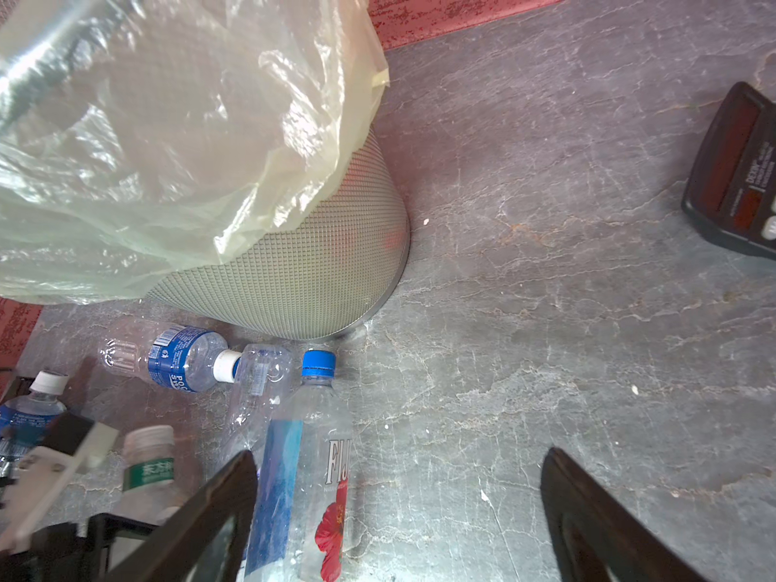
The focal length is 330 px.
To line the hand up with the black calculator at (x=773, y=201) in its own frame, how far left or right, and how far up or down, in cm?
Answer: Right: 27.8 cm, up: 3.2 cm
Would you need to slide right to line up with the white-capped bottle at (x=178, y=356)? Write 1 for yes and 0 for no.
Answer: 0
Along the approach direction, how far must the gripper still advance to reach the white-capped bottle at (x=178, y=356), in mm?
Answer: 205 mm
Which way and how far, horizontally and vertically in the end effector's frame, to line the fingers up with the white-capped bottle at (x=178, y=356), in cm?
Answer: Left: 22.4 cm, down: 12.3 cm
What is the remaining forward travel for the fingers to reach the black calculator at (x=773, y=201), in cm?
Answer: 18.1 cm
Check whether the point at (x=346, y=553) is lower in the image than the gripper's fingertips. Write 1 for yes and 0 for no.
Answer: 1
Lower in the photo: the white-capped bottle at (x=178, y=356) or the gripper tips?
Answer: The gripper tips
